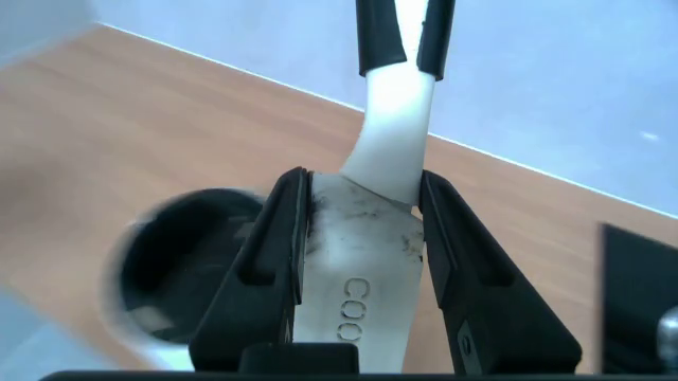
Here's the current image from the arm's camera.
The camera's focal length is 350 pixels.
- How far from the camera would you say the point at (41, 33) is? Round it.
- Roughly 83 cm.
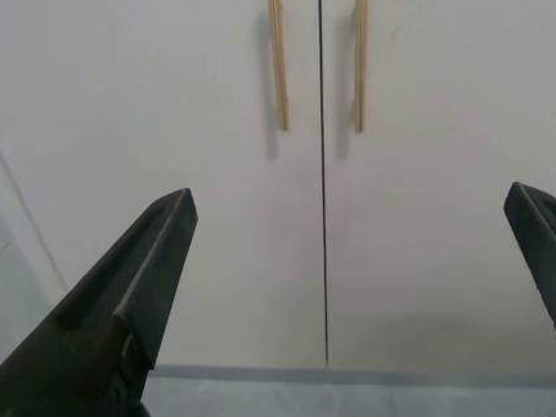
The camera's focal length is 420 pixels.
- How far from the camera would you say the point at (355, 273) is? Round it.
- Roughly 60 cm.
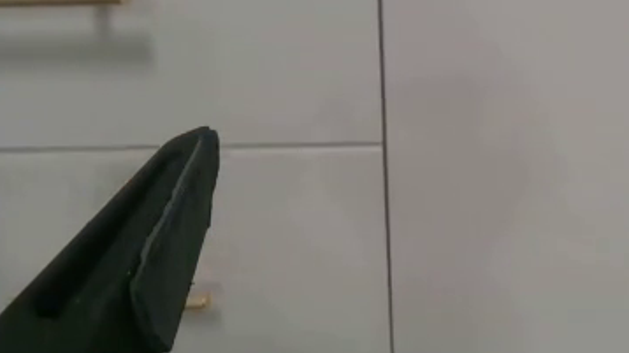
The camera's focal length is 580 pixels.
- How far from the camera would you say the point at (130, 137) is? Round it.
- Roughly 39 cm.
